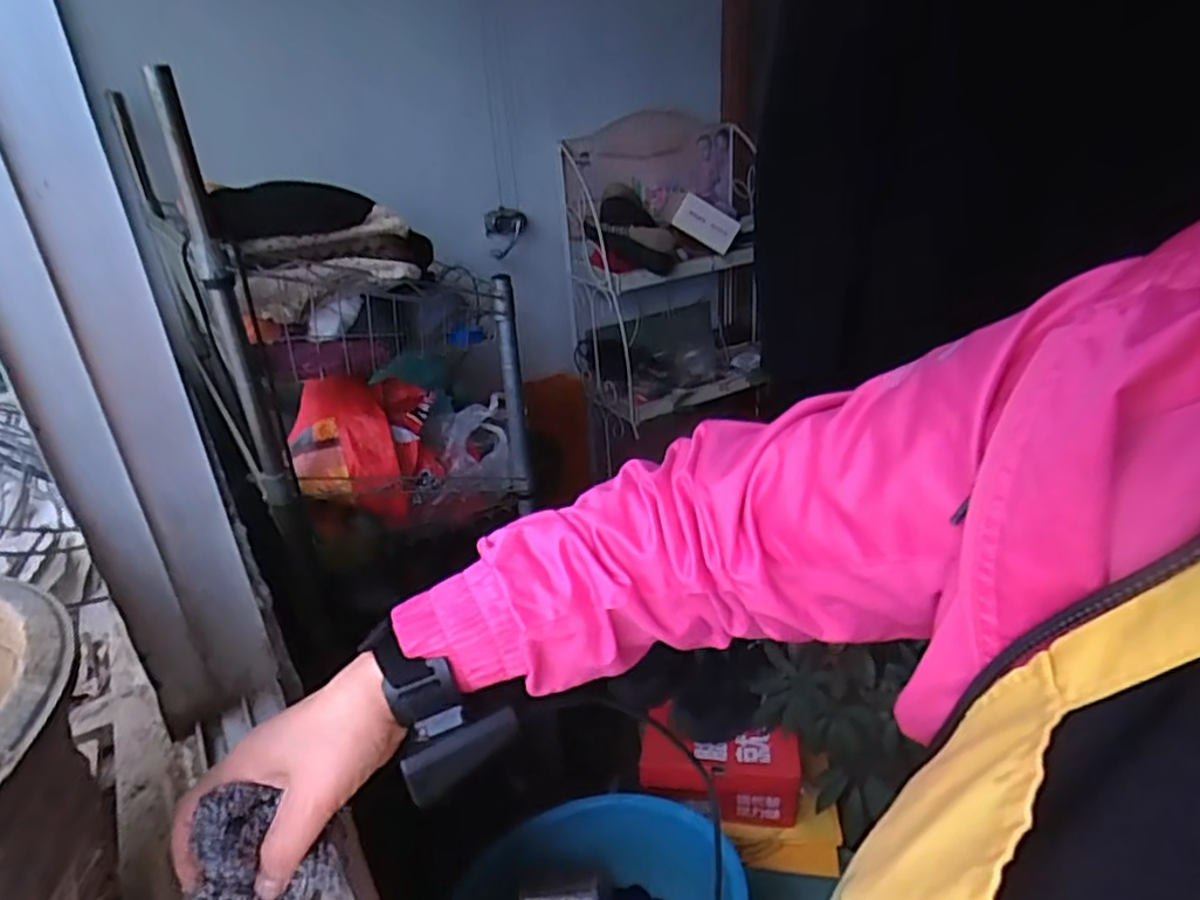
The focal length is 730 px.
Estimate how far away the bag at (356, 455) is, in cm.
95.1
